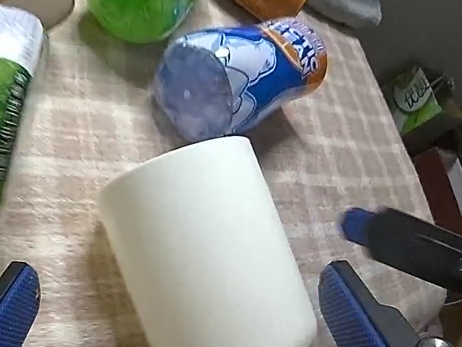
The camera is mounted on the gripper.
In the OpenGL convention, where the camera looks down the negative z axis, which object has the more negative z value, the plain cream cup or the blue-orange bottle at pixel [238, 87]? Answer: the blue-orange bottle
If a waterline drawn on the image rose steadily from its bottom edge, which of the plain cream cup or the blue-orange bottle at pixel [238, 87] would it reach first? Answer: the plain cream cup
